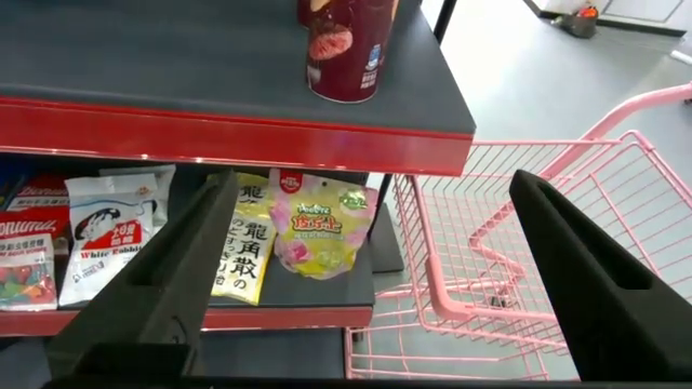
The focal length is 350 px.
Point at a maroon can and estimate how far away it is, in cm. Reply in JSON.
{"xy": [349, 22], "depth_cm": 25.1}
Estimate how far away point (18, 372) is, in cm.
83.0
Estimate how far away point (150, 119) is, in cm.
26.5
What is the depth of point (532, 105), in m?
2.397
